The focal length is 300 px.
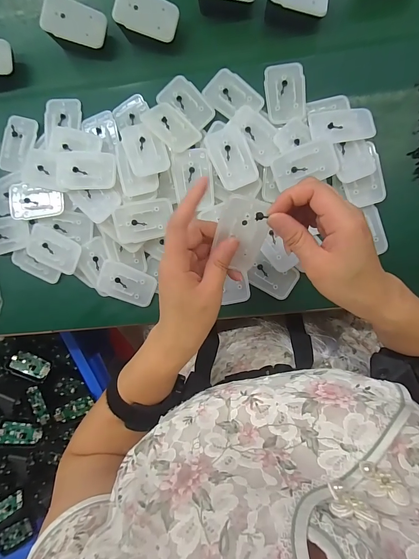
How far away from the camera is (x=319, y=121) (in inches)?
13.32

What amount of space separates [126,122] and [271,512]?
1.296 feet

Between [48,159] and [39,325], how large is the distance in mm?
210

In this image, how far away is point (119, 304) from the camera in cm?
39.2

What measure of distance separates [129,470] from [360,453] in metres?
0.159

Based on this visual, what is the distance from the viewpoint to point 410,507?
17.3 cm

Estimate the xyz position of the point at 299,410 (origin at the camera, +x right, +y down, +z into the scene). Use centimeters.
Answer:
(6.7, 9.7, 22.6)

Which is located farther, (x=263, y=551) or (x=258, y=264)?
(x=258, y=264)

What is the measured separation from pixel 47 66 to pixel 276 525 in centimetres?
51.8

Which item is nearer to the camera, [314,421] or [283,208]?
[314,421]

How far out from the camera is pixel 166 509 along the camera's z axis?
19.1 cm

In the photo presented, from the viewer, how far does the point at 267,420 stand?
0.231 metres

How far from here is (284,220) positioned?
0.239 metres

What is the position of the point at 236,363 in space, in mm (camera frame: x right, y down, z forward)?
(34, 102, 372)

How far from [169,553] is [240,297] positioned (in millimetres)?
245

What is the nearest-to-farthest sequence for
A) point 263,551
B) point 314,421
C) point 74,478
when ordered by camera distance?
point 263,551, point 314,421, point 74,478

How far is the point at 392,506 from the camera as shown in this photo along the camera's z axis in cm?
17.4

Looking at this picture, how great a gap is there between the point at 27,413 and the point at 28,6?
1.950 ft

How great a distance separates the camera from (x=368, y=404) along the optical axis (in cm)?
21.3

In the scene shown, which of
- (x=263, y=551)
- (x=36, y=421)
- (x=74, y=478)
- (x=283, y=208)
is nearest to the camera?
(x=263, y=551)

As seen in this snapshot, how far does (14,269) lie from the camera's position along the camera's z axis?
15.83 inches

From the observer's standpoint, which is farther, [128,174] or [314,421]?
[128,174]

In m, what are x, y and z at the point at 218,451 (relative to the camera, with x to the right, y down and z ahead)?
(0.006, 0.121, 0.217)
